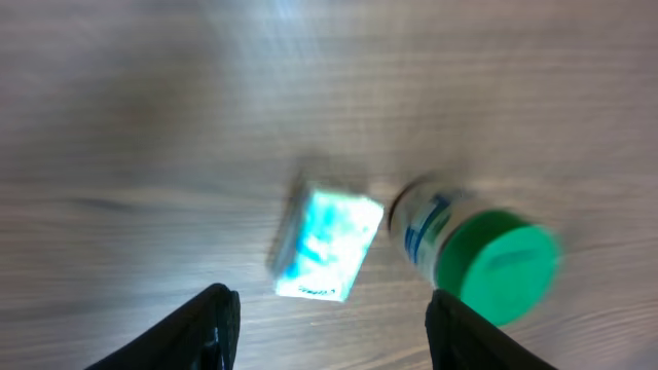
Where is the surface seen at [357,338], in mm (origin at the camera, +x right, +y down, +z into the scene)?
(23, 129, 282)

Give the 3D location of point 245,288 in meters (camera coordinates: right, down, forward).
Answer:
(-0.059, 0.071, 0.232)

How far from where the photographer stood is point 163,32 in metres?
0.17

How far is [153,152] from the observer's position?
184mm

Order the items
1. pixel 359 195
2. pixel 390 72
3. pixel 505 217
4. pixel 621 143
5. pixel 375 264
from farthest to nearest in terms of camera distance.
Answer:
1. pixel 621 143
2. pixel 375 264
3. pixel 359 195
4. pixel 390 72
5. pixel 505 217

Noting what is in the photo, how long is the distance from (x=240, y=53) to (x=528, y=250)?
19.1 cm

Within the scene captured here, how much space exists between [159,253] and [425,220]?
16.8 cm

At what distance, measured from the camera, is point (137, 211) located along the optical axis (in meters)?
0.19

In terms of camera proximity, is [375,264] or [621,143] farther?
[621,143]

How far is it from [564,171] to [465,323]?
0.932 feet

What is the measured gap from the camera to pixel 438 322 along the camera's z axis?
0.09 meters

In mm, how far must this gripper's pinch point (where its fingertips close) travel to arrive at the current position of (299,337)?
189

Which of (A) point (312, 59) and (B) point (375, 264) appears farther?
(B) point (375, 264)

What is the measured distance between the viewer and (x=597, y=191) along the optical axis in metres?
0.31

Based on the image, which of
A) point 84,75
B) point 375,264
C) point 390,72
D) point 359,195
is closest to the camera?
point 84,75

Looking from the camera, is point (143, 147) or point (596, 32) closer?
point (143, 147)

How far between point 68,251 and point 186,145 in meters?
0.09

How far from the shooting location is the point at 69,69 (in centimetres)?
16.0

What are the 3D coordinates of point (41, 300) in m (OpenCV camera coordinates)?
(-0.168, 0.067, 0.193)

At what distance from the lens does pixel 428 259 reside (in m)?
0.20

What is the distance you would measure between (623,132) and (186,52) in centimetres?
36.1

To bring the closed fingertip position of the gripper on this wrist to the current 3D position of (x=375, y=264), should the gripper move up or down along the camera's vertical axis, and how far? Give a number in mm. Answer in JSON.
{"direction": "down", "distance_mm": 28}

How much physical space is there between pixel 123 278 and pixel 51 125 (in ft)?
0.31

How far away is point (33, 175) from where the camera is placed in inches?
6.70

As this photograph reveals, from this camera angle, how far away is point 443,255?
190 mm

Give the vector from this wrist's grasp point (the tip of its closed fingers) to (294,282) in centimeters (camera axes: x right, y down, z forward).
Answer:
(-2.1, 2.6, 11.2)

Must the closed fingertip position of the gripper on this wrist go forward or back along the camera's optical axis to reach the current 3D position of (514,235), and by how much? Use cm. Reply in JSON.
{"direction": "forward", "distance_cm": 8.0}
